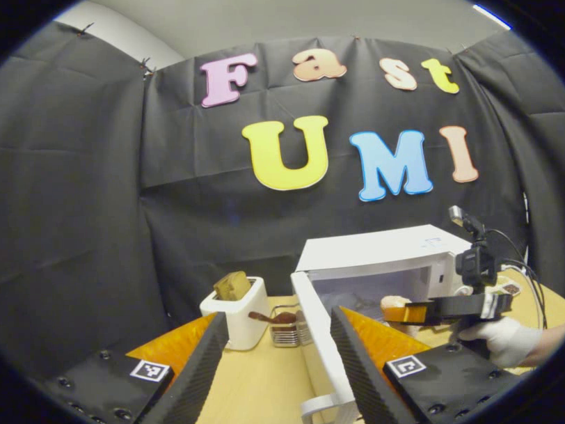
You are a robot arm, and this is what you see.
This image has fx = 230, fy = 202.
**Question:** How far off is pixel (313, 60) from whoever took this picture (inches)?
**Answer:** 35.8

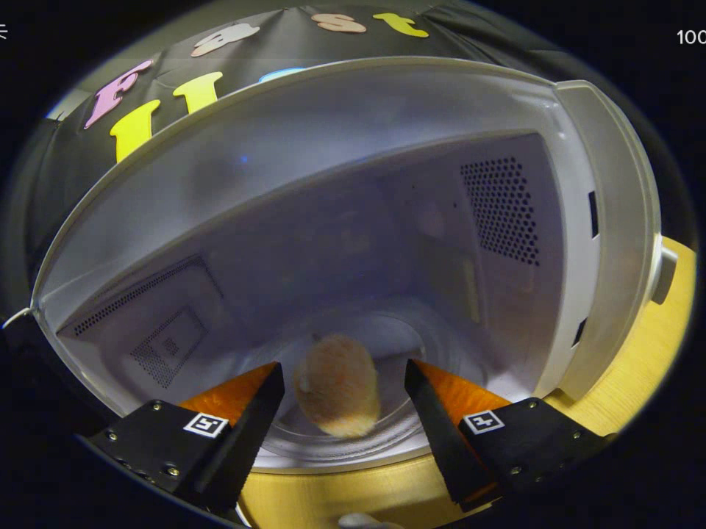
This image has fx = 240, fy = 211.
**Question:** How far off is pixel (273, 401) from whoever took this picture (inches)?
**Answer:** 4.3

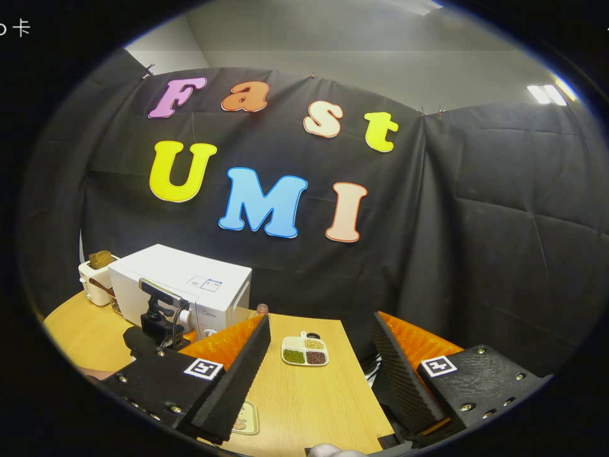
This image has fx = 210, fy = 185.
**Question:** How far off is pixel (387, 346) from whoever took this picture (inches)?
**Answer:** 3.8

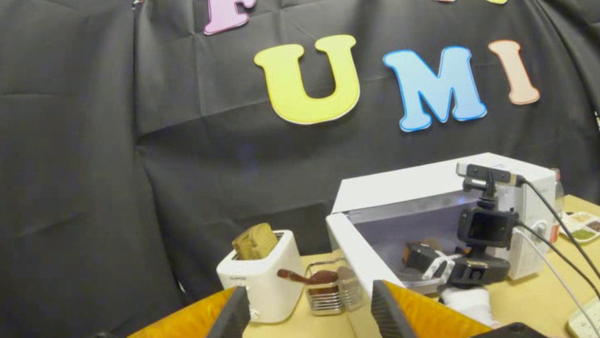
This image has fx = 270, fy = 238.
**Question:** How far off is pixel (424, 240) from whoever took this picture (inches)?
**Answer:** 17.3

